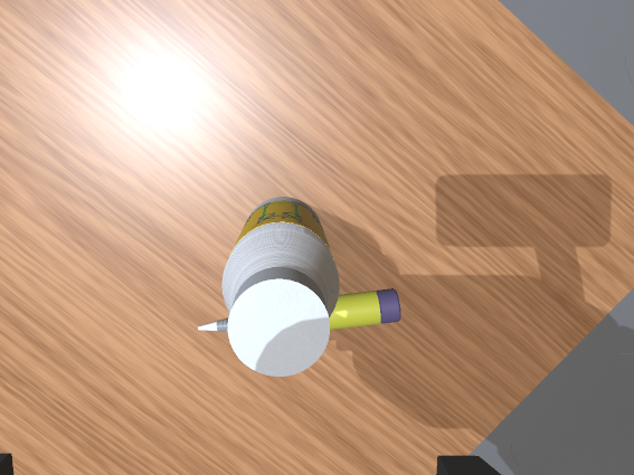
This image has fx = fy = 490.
Input: What is the two-direction offset between the gripper axis and the bottle, in centimetres?
Output: 0.9 cm right, then 0.7 cm up.
Input: How much farther forward along the approach axis is the bottle than the fingertips, in centimetres?
Output: 6.2 cm.
Input: With respect to the gripper, is the marker located on the left or on the right?
Output: Right.
